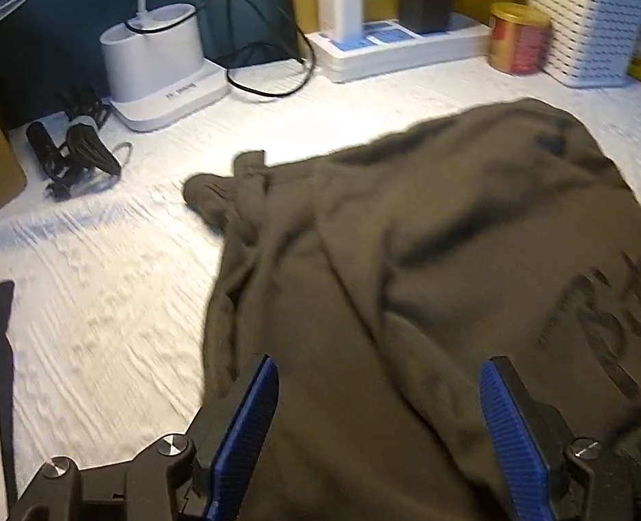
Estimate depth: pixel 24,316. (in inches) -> 8.1
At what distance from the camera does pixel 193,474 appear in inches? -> 2.9
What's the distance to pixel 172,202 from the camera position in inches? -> 10.0
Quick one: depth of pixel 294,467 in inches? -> 5.7
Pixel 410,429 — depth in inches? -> 6.1
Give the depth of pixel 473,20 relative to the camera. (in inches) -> 14.8
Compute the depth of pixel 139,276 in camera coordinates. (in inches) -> 8.7
